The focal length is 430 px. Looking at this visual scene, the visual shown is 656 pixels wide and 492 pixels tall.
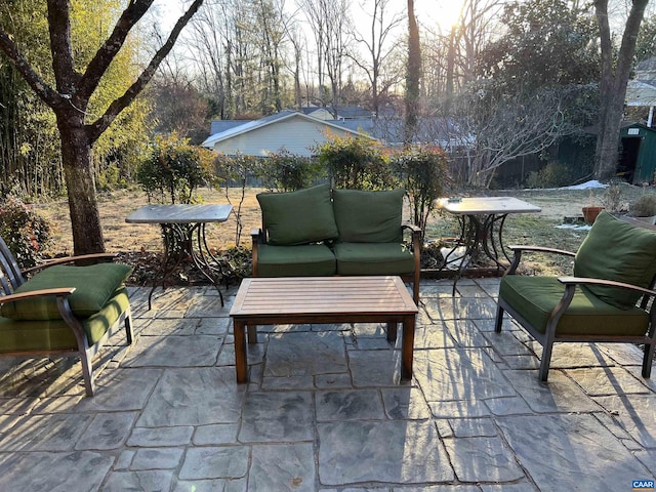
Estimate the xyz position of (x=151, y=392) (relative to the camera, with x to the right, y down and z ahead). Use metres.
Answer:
(-0.96, 0.80, 2.33)

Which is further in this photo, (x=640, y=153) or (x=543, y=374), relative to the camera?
(x=640, y=153)

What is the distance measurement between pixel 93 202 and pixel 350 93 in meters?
20.5

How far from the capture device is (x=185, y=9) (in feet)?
13.2

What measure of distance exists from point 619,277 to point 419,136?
8796 mm

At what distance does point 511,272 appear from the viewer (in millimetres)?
3092

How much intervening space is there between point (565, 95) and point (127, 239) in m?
11.5

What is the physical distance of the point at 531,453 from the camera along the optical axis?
1872mm

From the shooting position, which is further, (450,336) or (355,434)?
(450,336)

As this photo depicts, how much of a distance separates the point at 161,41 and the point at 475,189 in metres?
9.46

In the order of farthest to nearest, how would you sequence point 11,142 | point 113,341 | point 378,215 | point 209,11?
1. point 209,11
2. point 11,142
3. point 378,215
4. point 113,341

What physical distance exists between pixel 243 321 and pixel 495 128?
958 cm

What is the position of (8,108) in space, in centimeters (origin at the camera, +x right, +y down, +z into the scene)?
(-507, -219, 678)

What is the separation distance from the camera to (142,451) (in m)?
1.88

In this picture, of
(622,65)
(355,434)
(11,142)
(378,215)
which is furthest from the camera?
(622,65)

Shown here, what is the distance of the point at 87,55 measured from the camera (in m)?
7.09

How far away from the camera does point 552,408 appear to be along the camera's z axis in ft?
7.13

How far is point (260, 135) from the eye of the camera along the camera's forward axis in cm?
1534

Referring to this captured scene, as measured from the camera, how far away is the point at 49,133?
7539mm

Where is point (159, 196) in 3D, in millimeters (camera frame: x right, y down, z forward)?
(-1649, -486, 4176)

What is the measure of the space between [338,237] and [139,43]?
7.76 m

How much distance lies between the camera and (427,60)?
15.6 meters
